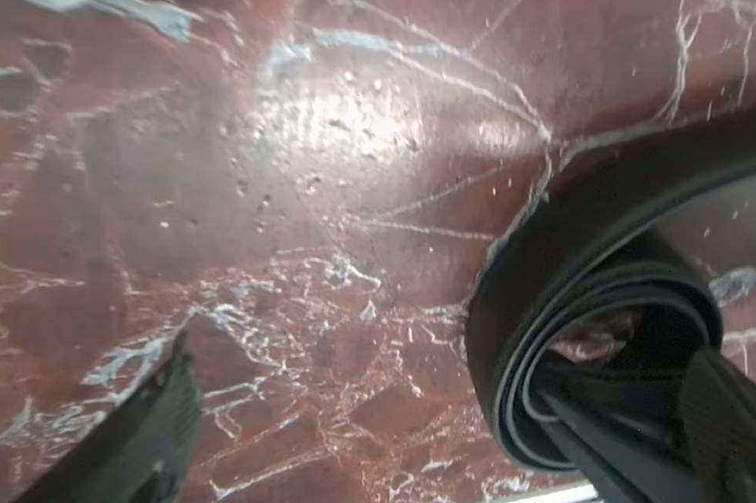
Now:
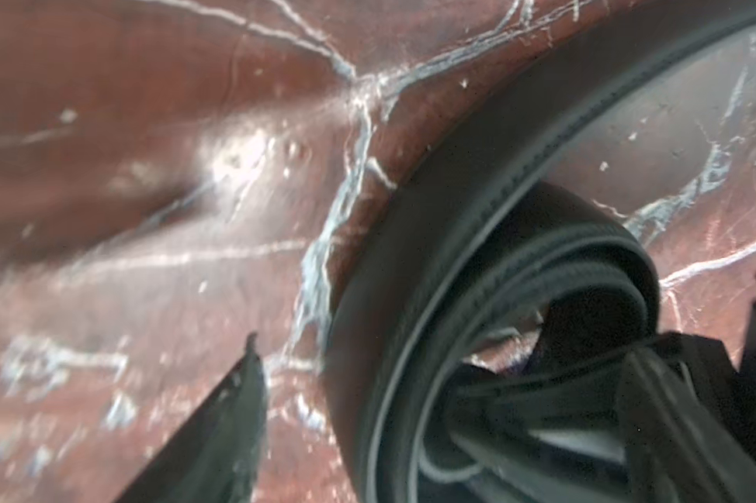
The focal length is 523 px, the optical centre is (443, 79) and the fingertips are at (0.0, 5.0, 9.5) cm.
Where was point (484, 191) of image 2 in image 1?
[609, 228]
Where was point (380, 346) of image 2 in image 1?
[516, 316]
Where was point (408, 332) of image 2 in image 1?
[539, 310]
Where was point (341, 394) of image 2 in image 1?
[479, 344]
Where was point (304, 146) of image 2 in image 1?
[508, 177]
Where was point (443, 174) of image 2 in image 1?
[592, 215]
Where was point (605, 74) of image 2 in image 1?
[716, 165]
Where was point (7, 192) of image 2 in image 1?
[356, 173]
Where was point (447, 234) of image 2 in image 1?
[578, 251]
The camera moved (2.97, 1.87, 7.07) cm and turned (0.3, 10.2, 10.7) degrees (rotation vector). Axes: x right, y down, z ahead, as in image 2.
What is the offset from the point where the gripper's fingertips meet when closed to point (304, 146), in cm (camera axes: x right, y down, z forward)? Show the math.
In image 1: (508, 177)
Lens distortion: small
Corrected for the turn = (508, 177) rotated by (-0.3, -10.2, -10.7) degrees = (432, 174)
Parallax in x = 432 - 304 = 128 px
Pixels from centre = 432 - 443 = -11 px
Depth = (focal length · move right - pixels from centre · move ahead) / parallax = (523 · 2.97 - (-11) · 7.07) / 128 = (1553.31 - (-77.77)) / 128 = 1631.08 / 128 = 12.7 cm
Right of the camera = (x - centre x) · depth / focal length = (304 - 443) · 12.7 / 523 = -3.4 cm
Down from the camera = (y - centre y) · depth / focal length = (146 - 79) · 12.7 / 523 = 1.6 cm
Offset = (right, down, depth) - fingertips = (-3.4, 1.6, 12.7) - (0.0, 5.0, 9.5) = (-3.4, -3.4, 3.2) cm
Between the fingers? no
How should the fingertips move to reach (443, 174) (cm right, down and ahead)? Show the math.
In image 1: (592, 215)
Lens distortion: small
Corrected for the turn = (592, 215) rotated by (-0.3, -10.2, -10.7) degrees = (518, 192)
Parallax in x = 518 - 443 = 75 px
Pixels from centre = 518 - 443 = 75 px
Depth = (focal length · move right - pixels from centre · move ahead) / parallax = (523 · 2.97 - 75 · 7.07) / 75 = (1553.31 - 530.25) / 75 = 1023.06 / 75 = 13.6 cm
Right of the camera ≈ 0.0 cm
Down from the camera ≈ 2.3 cm
Offset = (right, down, depth) - fingertips = (0.0, 2.3, 13.6) - (0.0, 5.0, 9.5) = (0.0, -2.7, 4.1) cm
Between the fingers? no
